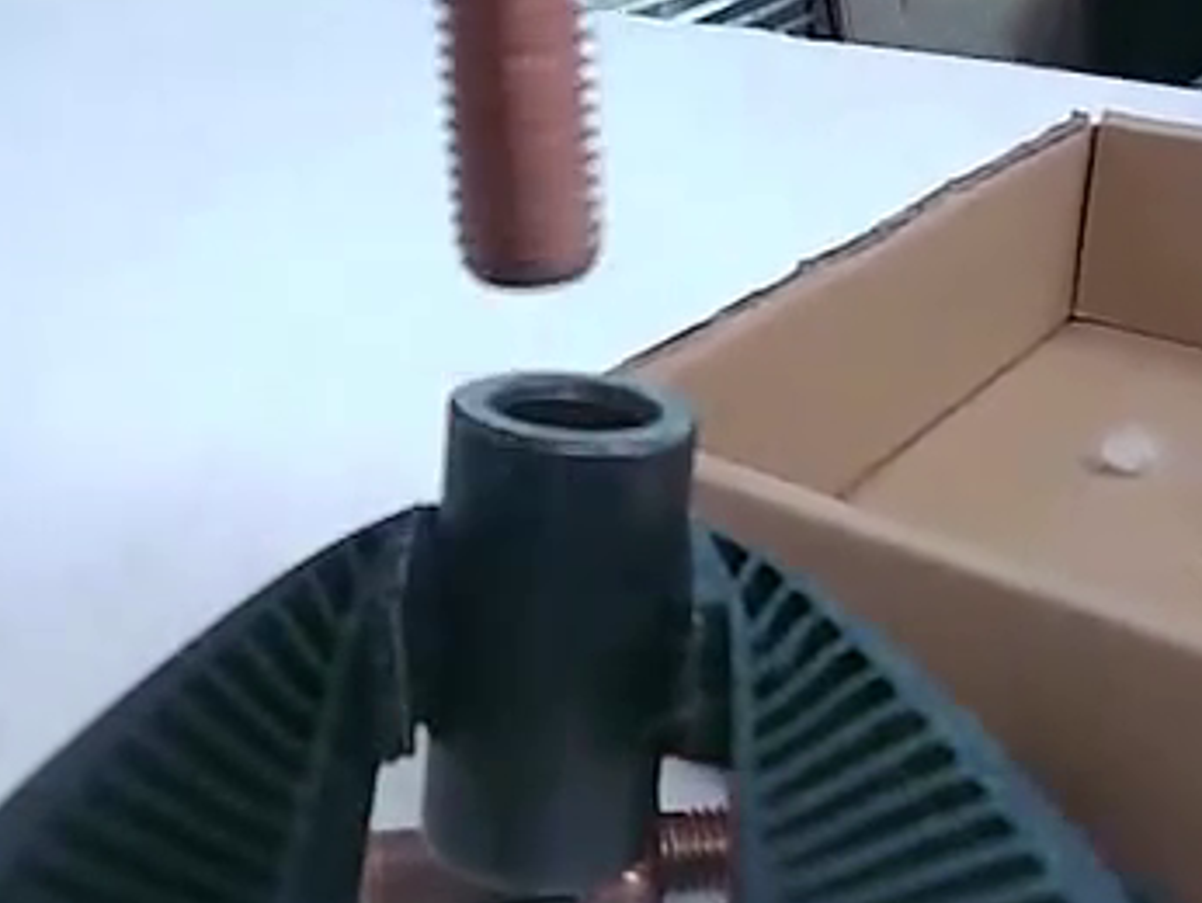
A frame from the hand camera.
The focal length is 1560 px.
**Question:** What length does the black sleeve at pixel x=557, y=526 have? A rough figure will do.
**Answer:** 4 centimeters

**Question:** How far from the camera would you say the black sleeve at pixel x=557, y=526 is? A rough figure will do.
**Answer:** 12 centimeters

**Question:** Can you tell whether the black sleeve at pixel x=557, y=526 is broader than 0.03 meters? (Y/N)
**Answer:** N

